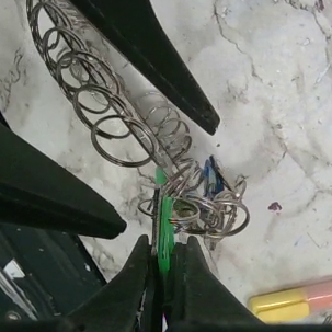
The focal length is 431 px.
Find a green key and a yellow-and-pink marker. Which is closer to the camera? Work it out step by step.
Green key: pixel (164, 208), depth ≈ 11.9 cm
Yellow-and-pink marker: pixel (327, 297), depth ≈ 33.4 cm
Depths: 11.9 < 33.4
Closer: green key
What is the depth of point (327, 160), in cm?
29.8
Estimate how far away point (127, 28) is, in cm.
8.1
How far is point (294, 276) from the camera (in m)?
0.340
